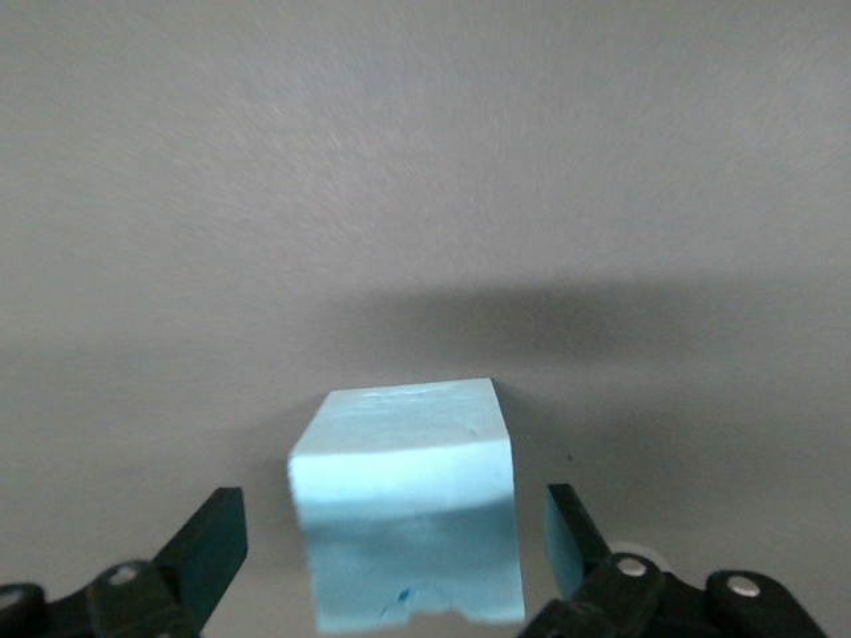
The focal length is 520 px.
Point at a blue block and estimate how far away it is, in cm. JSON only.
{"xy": [403, 475], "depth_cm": 13.8}
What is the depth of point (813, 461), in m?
0.198
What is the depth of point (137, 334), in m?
0.193
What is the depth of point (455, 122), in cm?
18.0
